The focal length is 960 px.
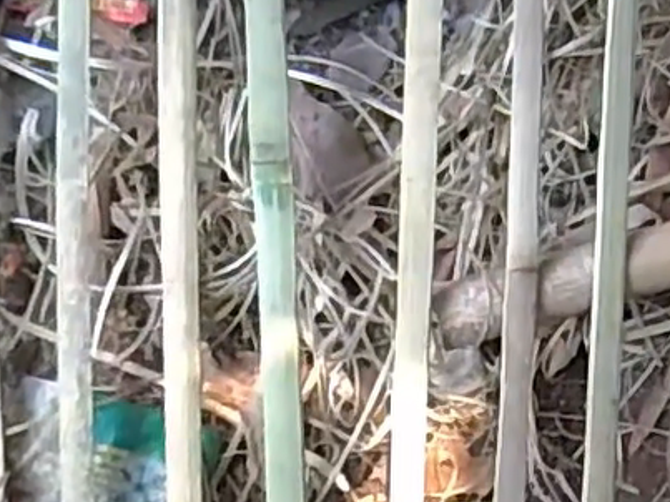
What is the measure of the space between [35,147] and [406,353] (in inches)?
11.30

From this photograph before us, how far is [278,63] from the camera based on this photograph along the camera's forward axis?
0.62 metres

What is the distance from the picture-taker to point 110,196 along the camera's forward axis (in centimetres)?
68.9

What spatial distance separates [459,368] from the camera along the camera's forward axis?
0.63 meters

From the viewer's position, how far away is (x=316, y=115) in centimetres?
67.1

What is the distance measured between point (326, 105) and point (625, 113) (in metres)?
0.20

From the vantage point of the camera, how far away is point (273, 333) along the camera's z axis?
618 millimetres

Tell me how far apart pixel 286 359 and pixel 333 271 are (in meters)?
0.08

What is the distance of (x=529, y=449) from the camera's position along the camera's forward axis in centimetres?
61.5

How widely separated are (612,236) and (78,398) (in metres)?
0.35

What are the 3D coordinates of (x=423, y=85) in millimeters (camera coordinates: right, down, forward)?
(56, -103, 604)

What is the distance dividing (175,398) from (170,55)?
0.22m

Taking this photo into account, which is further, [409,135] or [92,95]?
[92,95]

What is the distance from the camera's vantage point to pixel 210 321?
0.66 meters

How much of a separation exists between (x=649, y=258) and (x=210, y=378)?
29.9 cm

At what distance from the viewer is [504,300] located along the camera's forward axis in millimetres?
599

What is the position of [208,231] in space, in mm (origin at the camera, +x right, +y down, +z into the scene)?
(-81, -12, 675)

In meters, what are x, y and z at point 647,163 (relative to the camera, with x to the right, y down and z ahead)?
(0.211, -0.060, 0.628)

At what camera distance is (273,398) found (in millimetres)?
616
